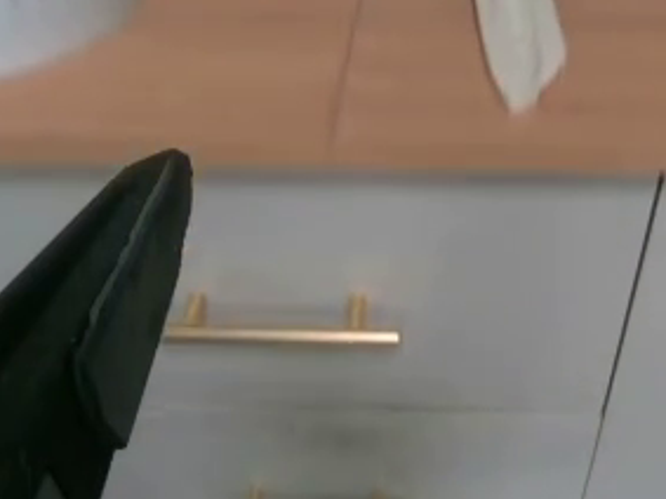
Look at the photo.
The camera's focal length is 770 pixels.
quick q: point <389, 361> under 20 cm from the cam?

No

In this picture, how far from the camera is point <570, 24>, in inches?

15.6 in

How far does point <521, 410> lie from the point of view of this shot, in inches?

21.2 in

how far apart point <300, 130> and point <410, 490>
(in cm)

39.0 cm

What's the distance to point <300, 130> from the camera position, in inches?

13.6 in

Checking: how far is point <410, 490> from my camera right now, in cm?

63.7 cm

